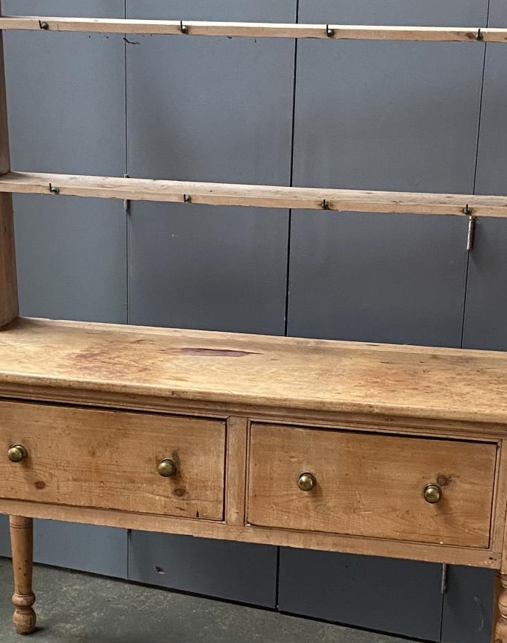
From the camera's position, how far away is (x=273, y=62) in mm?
2638

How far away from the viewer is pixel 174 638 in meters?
2.84

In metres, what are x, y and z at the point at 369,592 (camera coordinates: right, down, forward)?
(0.32, 0.76, 2.88)

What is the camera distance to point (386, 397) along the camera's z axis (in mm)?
2150

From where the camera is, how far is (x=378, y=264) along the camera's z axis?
2.68 meters

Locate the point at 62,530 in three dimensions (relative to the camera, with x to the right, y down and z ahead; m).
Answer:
(-0.59, 0.64, 3.15)

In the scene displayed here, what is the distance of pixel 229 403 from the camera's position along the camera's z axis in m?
2.19

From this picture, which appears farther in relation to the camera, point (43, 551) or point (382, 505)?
point (43, 551)

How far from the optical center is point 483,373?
2328 mm

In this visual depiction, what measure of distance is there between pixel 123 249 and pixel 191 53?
1.90ft

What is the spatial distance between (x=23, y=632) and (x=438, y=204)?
5.41 feet

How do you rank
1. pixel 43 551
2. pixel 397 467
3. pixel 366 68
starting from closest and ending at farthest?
pixel 397 467 < pixel 366 68 < pixel 43 551

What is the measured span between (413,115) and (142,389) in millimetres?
990

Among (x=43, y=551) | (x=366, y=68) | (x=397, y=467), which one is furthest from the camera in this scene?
(x=43, y=551)

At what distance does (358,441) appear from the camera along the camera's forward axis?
7.11 feet

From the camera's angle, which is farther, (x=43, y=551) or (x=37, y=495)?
(x=43, y=551)

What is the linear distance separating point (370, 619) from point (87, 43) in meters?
1.79

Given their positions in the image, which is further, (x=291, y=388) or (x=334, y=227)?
(x=334, y=227)

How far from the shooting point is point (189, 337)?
256cm

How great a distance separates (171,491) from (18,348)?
1.71 ft

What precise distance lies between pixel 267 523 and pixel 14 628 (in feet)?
3.36

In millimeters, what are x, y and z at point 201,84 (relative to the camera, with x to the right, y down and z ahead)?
(-139, -630, 2709)

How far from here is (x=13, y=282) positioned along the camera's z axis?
8.71 ft
